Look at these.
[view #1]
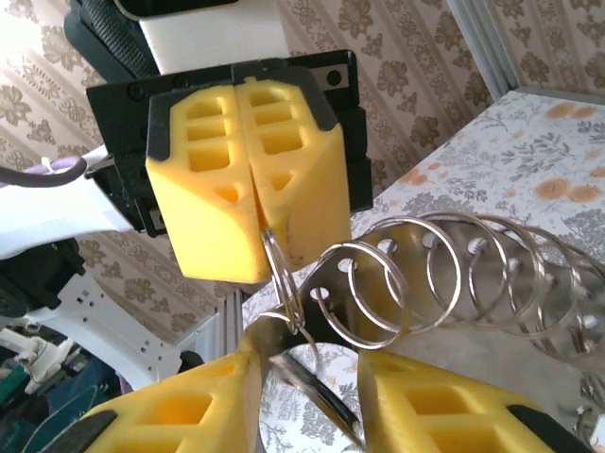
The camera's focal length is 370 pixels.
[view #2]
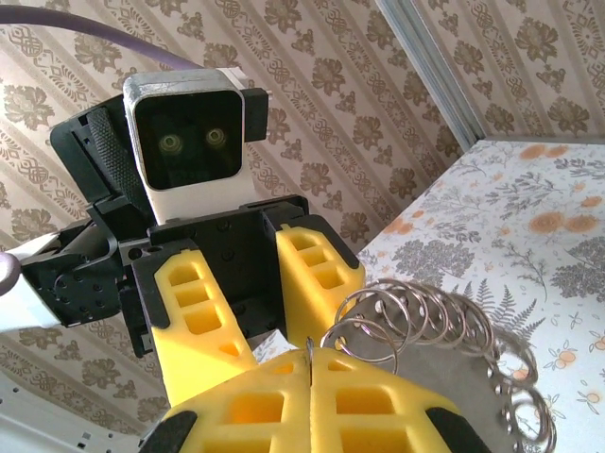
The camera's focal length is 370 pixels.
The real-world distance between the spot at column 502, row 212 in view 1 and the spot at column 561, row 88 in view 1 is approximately 0.32 meters.
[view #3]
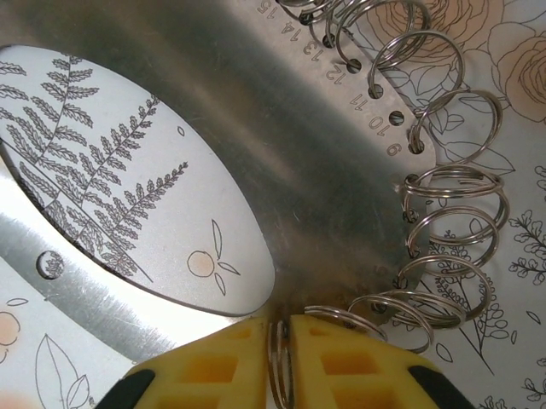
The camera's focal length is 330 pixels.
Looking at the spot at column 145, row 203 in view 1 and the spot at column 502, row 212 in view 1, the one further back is the spot at column 502, row 212 in view 1.
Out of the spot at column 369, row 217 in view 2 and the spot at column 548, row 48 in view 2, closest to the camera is the spot at column 548, row 48 in view 2.
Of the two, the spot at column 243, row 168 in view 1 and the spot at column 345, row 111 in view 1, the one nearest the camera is the spot at column 243, row 168 in view 1.
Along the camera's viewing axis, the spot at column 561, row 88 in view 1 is 0.65 meters out.
